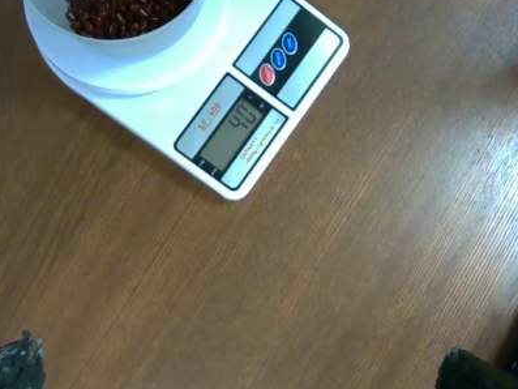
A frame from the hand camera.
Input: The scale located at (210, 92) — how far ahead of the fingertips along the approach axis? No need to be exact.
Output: About 24 centimetres, forward only.
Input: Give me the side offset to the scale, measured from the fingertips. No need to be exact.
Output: Probably 3 centimetres left.
